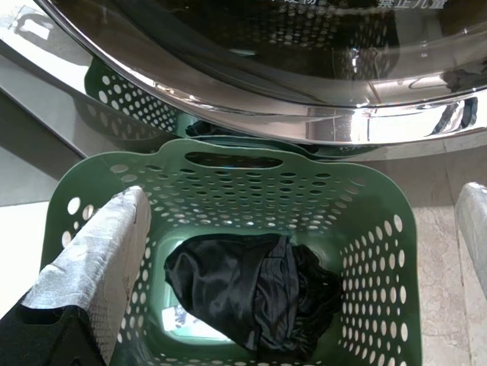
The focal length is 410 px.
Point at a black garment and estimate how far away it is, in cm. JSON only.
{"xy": [253, 285], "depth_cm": 58.9}
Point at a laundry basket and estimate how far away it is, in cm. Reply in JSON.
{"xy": [222, 190], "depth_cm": 52.9}
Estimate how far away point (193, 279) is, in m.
0.629
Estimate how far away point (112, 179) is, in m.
0.479
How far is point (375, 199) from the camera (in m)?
0.472
